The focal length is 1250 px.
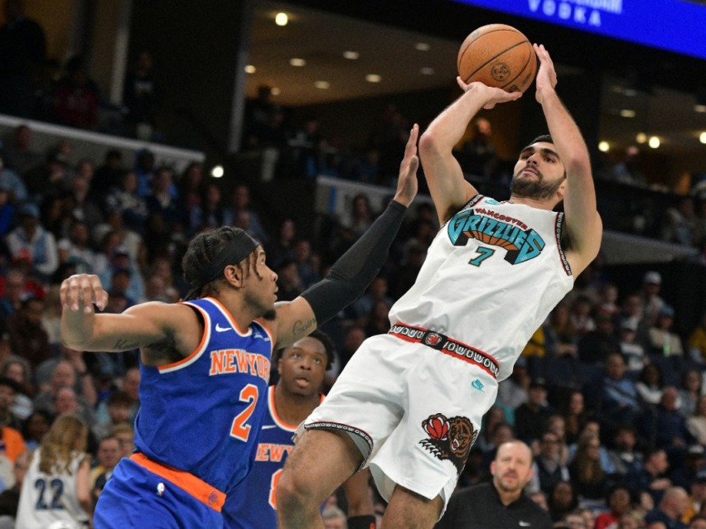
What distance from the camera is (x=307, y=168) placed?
1830cm

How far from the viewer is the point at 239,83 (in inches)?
751

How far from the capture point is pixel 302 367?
21.3 ft

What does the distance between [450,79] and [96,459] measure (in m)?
15.0

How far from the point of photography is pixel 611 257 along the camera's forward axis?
66.1 feet

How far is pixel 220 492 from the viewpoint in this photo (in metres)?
5.06

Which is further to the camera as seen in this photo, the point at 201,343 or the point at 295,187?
the point at 295,187

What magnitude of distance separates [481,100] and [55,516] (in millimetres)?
4953

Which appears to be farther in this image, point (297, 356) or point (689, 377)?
point (689, 377)

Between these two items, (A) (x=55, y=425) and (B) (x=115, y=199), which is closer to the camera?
(A) (x=55, y=425)

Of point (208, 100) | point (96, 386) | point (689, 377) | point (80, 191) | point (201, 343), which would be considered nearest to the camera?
point (201, 343)

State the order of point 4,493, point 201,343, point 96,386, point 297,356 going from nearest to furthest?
point 201,343
point 297,356
point 4,493
point 96,386

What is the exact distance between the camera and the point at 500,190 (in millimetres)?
18091

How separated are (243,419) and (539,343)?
34.7ft

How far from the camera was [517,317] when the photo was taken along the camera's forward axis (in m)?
5.06

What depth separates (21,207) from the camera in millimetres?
13098

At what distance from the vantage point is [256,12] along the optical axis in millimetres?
19783

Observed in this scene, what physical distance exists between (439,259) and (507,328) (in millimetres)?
409

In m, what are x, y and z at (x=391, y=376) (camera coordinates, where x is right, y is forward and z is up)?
(0.15, 4.99, -0.45)

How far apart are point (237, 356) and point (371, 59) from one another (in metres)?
17.8

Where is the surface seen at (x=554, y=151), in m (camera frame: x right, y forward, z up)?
(0.88, 5.43, 0.49)

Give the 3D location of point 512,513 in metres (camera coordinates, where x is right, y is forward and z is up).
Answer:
(1.03, 8.08, -1.61)

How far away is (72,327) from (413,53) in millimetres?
17812
